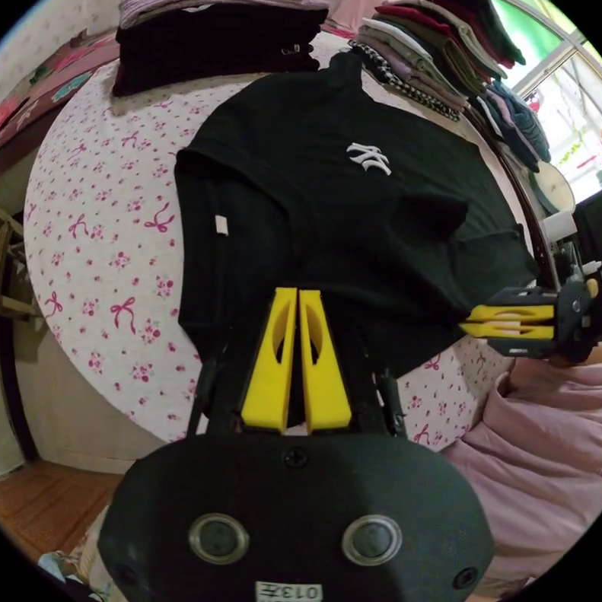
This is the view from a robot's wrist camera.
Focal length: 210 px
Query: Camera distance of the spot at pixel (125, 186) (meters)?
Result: About 0.164 m.
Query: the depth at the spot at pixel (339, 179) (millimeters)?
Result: About 230 mm.
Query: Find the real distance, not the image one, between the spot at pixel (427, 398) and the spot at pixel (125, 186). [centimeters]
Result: About 42.1 cm.
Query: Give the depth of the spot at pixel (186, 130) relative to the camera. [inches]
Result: About 7.6 in.
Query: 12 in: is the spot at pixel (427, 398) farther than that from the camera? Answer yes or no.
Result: No.
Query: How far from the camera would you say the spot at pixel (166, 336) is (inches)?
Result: About 6.2 in.
